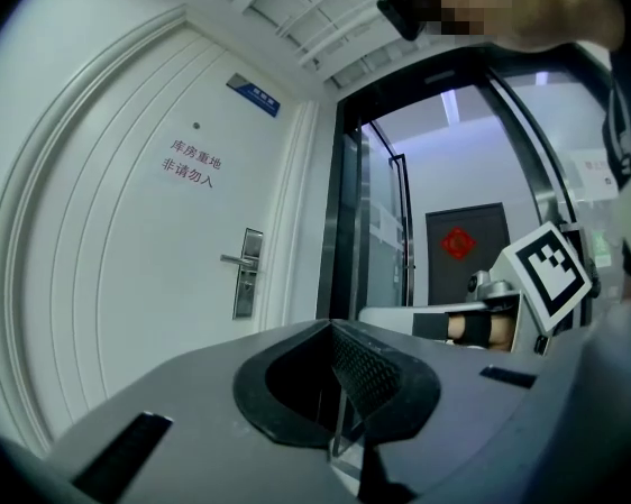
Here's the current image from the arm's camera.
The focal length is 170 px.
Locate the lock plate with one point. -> column 247, row 273
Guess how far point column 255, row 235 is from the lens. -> 62.6 cm
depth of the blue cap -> not in view
